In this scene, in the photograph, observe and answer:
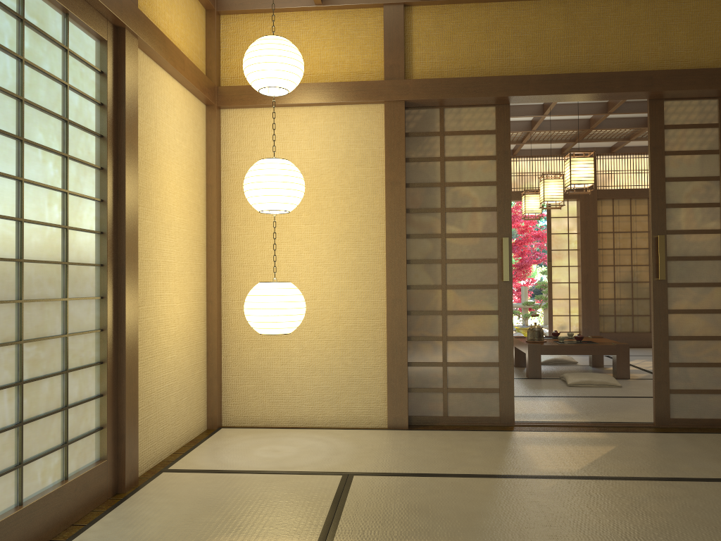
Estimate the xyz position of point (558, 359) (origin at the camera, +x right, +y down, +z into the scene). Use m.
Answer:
(2.36, 1.06, 7.43)

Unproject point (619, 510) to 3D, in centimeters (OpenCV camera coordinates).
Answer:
(110, 102, 266)

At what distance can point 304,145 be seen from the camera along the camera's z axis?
436 cm

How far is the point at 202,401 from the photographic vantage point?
4.19 meters

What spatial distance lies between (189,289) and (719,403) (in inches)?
142

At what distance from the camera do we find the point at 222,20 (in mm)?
4430

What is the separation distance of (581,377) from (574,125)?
139 inches

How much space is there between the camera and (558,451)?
359cm

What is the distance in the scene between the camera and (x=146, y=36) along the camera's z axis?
3.21 meters

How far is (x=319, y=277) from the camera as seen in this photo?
4330mm

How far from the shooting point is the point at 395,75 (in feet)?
14.0

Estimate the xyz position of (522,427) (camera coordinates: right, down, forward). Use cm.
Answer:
(109, 107, 423)

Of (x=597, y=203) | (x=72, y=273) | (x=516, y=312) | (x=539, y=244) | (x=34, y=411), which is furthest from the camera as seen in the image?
(x=539, y=244)

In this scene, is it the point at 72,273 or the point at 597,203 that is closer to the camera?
the point at 72,273

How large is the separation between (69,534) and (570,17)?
13.6 ft

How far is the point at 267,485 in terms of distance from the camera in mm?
3026

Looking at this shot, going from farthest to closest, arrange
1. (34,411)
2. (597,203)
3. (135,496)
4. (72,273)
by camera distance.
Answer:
(597,203), (135,496), (72,273), (34,411)

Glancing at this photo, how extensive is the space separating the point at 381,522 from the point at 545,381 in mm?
4004

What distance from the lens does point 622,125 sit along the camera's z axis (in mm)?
7817

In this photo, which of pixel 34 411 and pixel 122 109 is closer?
pixel 34 411

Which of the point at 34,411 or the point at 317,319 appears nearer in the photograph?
the point at 34,411

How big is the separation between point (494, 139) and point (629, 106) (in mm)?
3599

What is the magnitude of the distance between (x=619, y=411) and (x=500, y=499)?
2323mm
